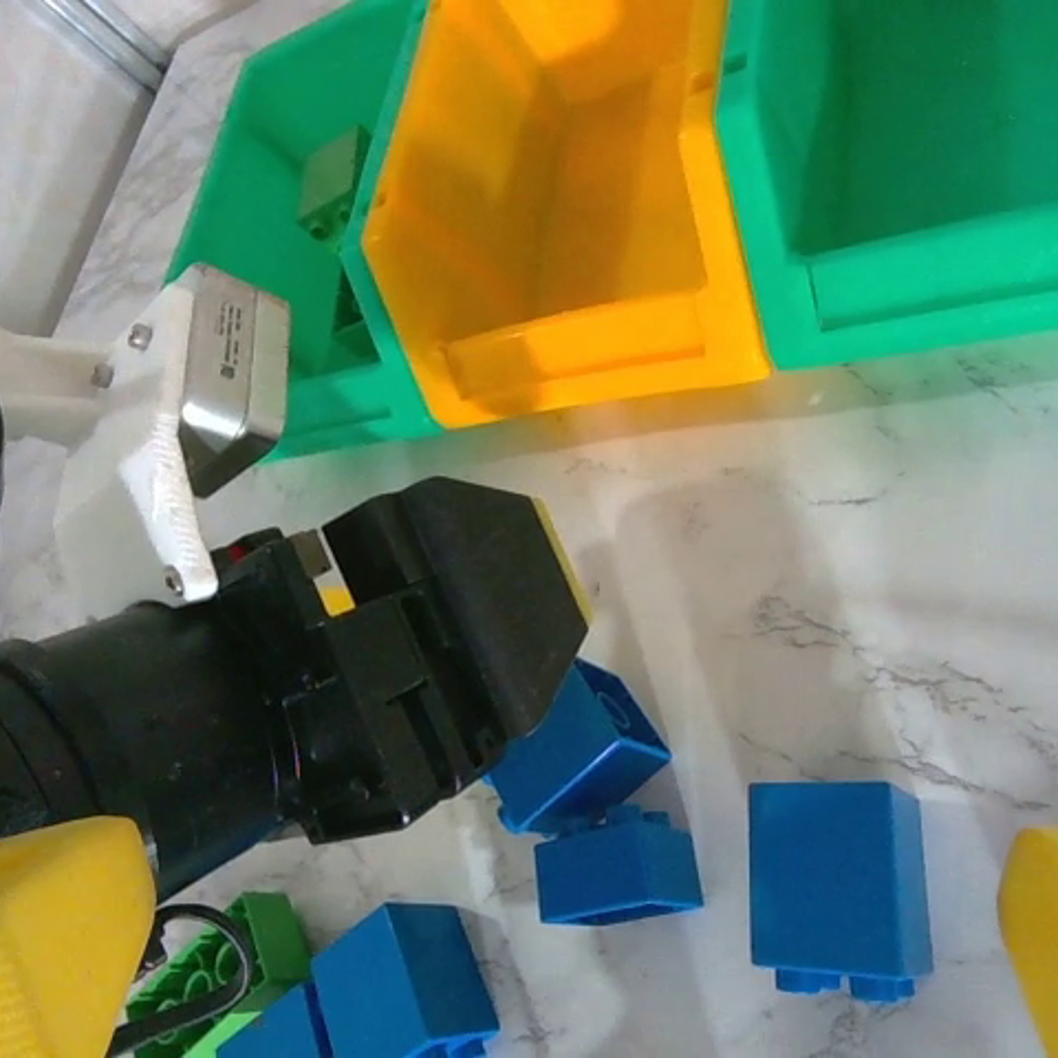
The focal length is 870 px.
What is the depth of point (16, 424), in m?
0.190
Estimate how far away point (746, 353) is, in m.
0.239
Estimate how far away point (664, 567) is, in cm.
26.9
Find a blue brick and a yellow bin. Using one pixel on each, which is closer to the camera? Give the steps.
Blue brick: at (838, 847), depth ~ 18.3 cm
Yellow bin: at (554, 252), depth ~ 34.0 cm
Compare the depths: 18.3 < 34.0
Closer: blue brick
